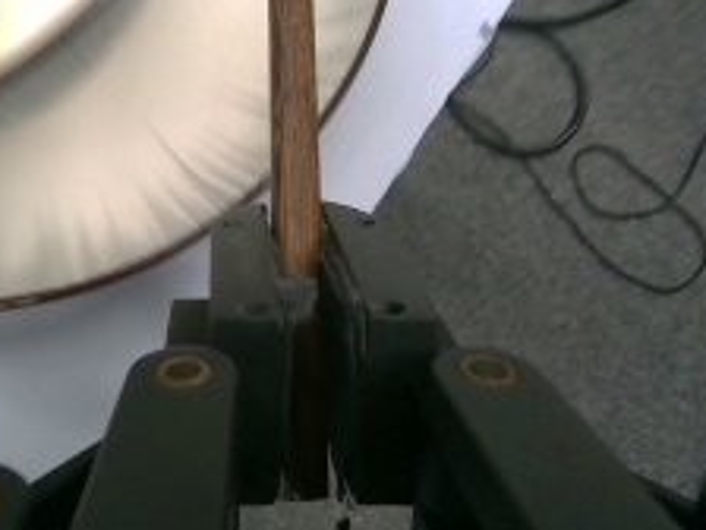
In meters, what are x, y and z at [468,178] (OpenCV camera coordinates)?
(0.138, -0.108, 0.878)

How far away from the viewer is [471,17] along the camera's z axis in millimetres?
186

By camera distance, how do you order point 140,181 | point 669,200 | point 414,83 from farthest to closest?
point 669,200
point 414,83
point 140,181

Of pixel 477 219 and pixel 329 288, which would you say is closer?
pixel 329 288

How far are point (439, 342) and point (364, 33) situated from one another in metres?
0.09

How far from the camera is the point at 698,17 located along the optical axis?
3.193ft

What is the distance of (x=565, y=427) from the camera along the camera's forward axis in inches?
2.65

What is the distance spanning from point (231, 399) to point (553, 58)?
931 millimetres

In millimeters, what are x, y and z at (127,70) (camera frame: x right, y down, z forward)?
(-52, -45, 150)

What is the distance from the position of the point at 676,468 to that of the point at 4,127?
951 mm

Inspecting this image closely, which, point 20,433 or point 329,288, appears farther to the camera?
point 20,433

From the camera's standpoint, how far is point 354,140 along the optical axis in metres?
0.17

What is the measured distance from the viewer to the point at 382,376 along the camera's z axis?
79 millimetres

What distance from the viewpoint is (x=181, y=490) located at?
0.181 ft

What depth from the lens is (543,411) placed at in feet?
0.23

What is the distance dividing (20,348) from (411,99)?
11.4 cm

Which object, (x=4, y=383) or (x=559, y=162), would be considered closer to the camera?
(x=4, y=383)

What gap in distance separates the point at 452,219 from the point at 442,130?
0.363ft

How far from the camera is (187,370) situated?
0.07 m

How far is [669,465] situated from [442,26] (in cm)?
87.4

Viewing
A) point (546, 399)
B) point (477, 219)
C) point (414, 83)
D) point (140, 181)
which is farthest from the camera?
point (477, 219)

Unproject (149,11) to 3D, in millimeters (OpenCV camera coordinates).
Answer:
(-47, -59, 152)

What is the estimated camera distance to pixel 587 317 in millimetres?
907
